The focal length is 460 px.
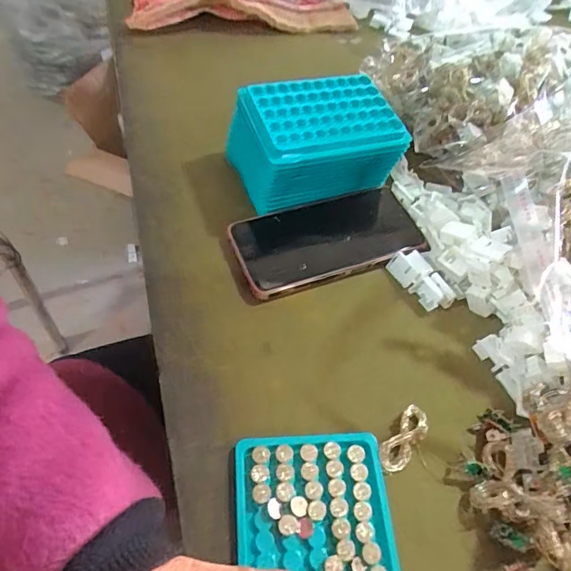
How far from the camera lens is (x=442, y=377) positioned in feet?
1.162

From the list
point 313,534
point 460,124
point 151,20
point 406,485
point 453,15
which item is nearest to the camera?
point 313,534

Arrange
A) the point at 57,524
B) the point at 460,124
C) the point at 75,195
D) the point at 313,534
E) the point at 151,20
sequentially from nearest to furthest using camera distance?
the point at 57,524, the point at 313,534, the point at 460,124, the point at 151,20, the point at 75,195

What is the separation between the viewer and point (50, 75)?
1.404m

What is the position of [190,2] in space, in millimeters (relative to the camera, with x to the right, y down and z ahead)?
(-110, -327, 530)

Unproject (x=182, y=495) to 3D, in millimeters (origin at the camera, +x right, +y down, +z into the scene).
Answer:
(-65, 132, 289)

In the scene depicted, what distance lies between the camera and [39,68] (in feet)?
4.641

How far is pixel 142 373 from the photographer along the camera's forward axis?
1.599 ft

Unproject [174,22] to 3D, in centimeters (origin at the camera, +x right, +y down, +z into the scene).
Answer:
(-13.5, -32.2, 56.1)

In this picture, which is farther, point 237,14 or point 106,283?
point 106,283

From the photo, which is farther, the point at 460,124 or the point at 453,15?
the point at 453,15

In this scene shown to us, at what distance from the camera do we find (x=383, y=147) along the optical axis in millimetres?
390

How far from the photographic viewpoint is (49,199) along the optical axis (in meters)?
1.165

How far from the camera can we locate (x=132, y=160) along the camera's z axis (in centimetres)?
43.5

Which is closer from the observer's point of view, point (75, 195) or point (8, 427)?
point (8, 427)

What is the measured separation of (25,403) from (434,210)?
1.077ft

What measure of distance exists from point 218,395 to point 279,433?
5.2 centimetres

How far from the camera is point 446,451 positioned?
32.2cm

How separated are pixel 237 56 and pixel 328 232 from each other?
316 mm

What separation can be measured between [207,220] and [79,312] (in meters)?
0.878

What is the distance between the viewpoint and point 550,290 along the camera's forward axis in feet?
0.850

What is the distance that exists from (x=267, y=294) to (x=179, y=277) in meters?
0.076

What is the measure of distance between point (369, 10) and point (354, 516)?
0.612 meters
